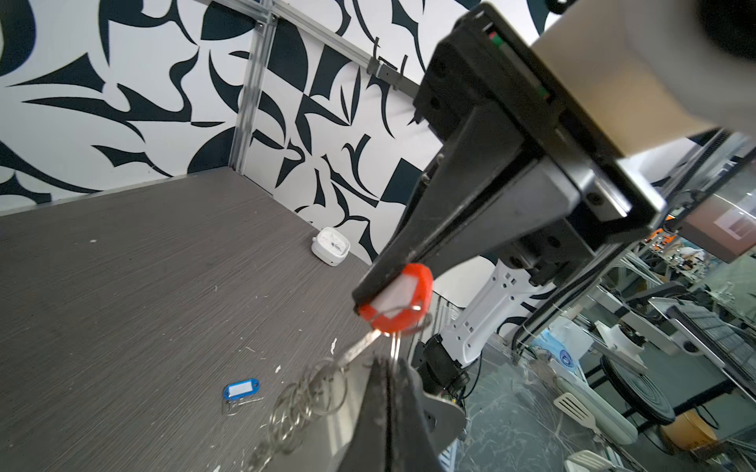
Q: Which way would a fan aimed from the red key near (403, 311) at the blue key near (241, 388) push the air, left or right as seen by the camera?
A: Left
Q: Which horizontal direction in the image must a gripper holding the red key near (403, 311) go to deliver it to the blue key near (241, 388), right or left?
A: Left
Q: If a point cloud filter discards everything nearer than a cutoff distance, which of the red key near (403, 311) or the blue key near (241, 388) could survive while the other is cut?
A: The blue key
